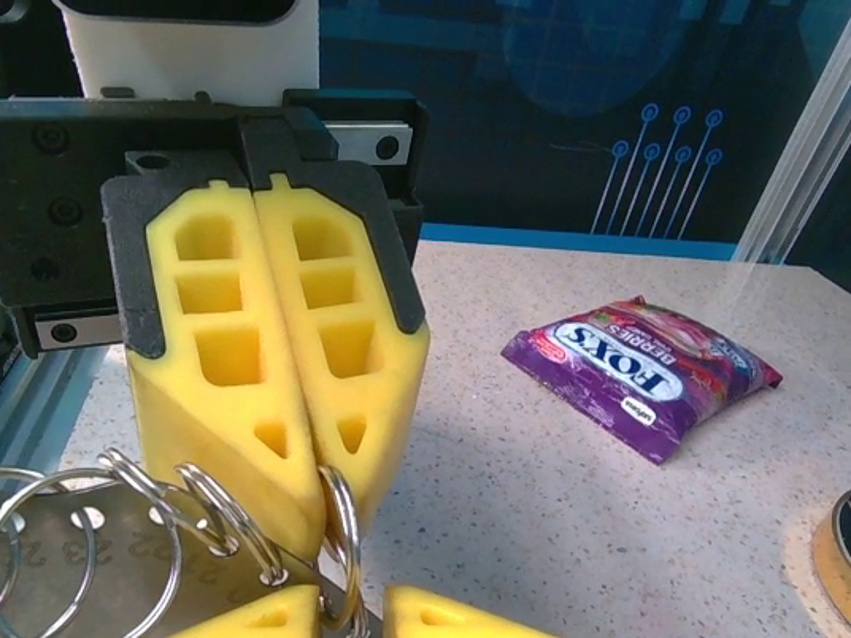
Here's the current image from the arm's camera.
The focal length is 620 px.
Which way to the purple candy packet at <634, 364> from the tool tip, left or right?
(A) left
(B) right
(B) right
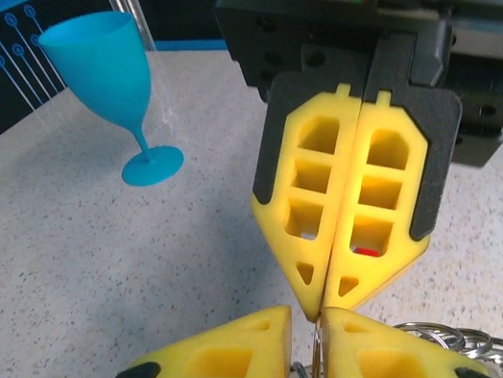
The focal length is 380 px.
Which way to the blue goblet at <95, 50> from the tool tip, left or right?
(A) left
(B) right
(A) left
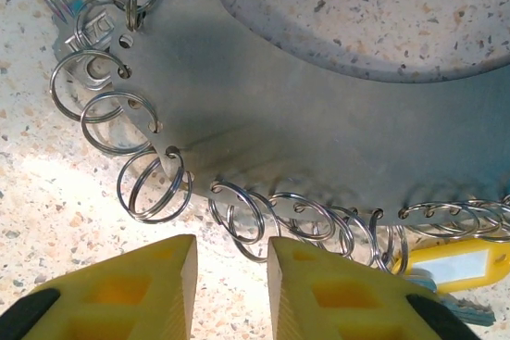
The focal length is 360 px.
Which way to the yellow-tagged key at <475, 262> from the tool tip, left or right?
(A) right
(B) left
(A) right
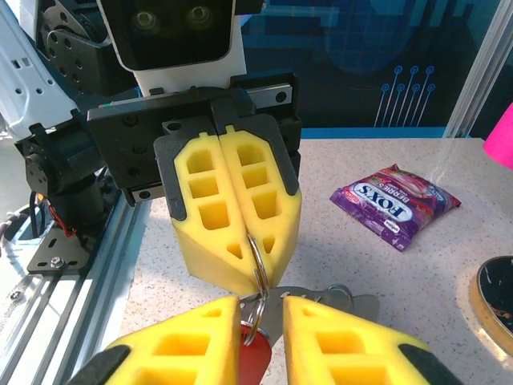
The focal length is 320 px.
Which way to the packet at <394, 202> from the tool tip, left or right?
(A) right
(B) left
(A) right
